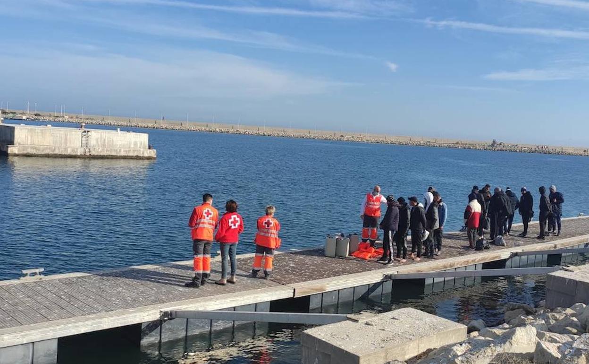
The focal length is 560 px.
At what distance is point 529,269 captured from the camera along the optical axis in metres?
12.3

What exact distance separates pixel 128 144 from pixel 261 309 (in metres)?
45.9

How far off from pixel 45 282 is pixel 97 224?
12.1 metres

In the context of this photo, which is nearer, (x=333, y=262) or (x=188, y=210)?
(x=333, y=262)

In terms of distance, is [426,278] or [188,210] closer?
[426,278]

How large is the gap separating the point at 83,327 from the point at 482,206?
42.2 ft

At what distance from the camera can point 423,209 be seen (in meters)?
14.2

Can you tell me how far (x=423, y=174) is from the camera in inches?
2640

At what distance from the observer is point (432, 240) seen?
1479 cm

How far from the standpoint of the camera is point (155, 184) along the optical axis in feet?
125

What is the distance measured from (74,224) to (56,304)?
13.1m

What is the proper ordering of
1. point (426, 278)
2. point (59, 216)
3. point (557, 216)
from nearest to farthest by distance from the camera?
1. point (426, 278)
2. point (557, 216)
3. point (59, 216)

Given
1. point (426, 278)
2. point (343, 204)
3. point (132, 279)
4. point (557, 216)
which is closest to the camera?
point (132, 279)

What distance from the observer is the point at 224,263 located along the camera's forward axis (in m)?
10.9

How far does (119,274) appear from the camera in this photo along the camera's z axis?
37.1ft

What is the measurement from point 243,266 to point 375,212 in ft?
12.5

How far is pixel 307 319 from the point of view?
893 centimetres

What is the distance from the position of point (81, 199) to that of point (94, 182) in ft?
26.1

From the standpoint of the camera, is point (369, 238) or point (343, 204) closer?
point (369, 238)

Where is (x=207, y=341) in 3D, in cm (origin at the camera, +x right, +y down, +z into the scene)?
(-162, 296, 1039)

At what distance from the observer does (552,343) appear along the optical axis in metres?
6.81

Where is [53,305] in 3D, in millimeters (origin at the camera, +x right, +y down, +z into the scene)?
(-4042, 2059, 9320)

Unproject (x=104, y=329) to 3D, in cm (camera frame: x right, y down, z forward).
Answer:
(-332, 258, 972)
